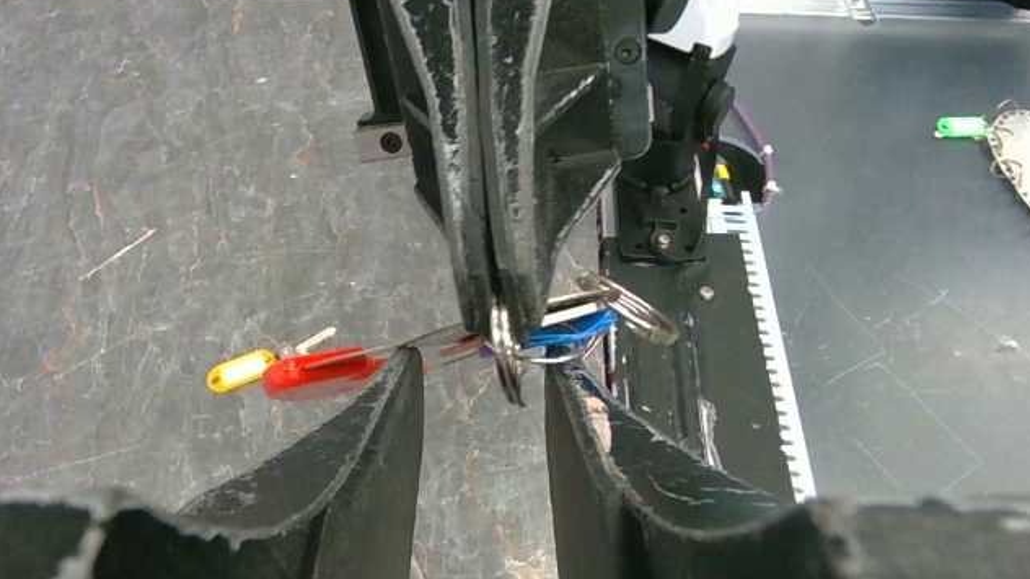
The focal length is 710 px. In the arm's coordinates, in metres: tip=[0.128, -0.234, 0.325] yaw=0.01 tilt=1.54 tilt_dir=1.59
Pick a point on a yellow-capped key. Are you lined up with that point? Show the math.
Yellow-capped key: pixel (242, 371)
Where the gripper would land if it went straight down: (481, 359)
Gap right in the image: about -0.182 m
Gap up in the image: about 0.172 m
Image right, in the arm's axes = (cos(yaw), sin(yaw)) = (cos(0.01), sin(0.01)) = (1.000, 0.010)
Image up, in the arm's axes = (-sin(yaw), cos(yaw)) = (-0.010, 1.000)
Move = gap right * image right + gap up * image up = -0.182 * (1.000, 0.010) + 0.172 * (-0.010, 1.000) = (-0.184, 0.170) m
Target = tip + move = (0.128, -0.234) + (-0.184, 0.170) = (-0.056, -0.064) m
Length of the move = sqrt((-0.184)^2 + 0.170^2) = 0.251 m
Lined up (within 0.02 m)? 0.251 >= 0.02, so no
